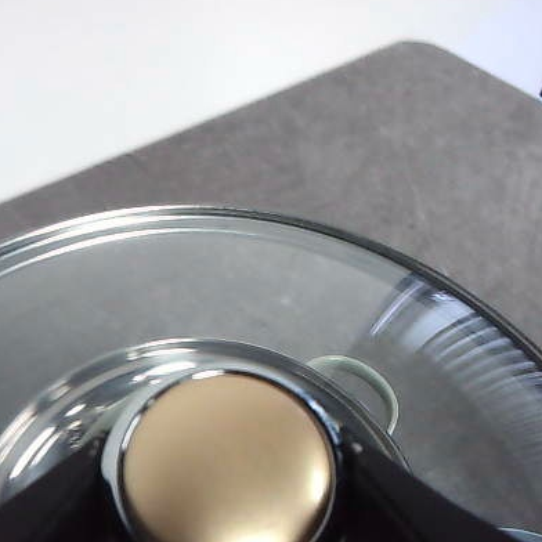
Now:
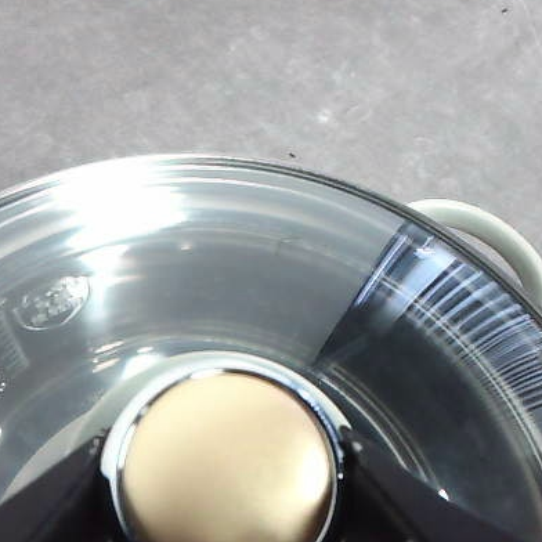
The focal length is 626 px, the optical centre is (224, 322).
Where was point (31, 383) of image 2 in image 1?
hidden
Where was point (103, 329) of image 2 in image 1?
hidden
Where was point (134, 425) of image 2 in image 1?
moved
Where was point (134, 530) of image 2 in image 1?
moved
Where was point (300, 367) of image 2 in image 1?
hidden
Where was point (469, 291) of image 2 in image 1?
moved
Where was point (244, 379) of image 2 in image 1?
moved
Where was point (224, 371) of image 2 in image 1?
moved
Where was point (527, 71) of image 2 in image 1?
hidden
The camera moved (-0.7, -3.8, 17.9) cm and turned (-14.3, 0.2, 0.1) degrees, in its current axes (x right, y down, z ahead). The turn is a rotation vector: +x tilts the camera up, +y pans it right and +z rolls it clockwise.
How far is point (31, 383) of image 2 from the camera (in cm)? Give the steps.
Match in image 1: hidden, so can't triangulate
Estimated depth: about 19.8 cm
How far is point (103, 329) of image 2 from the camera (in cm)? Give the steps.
Match in image 1: hidden, so can't triangulate
Estimated depth: about 20.4 cm
